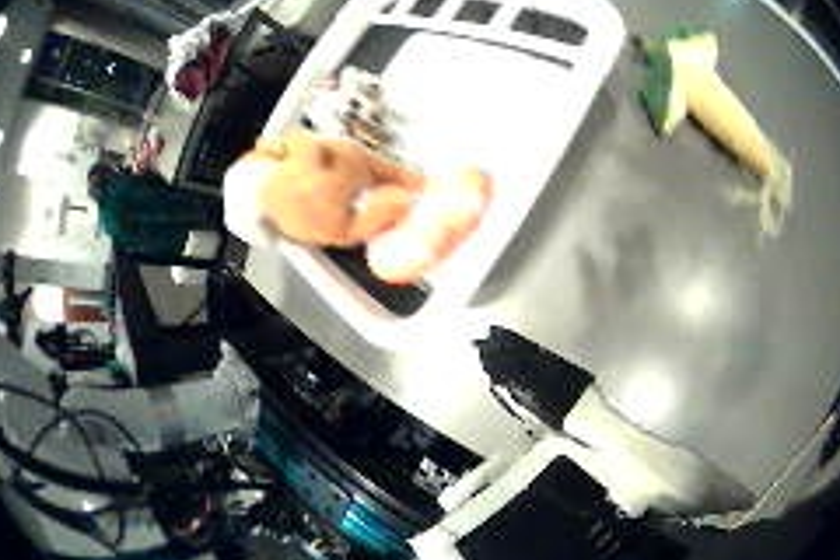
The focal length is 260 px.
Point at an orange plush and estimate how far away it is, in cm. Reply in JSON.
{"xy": [320, 190], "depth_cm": 17.8}
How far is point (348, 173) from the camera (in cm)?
18.5
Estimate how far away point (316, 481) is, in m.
0.29
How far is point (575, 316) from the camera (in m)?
0.24
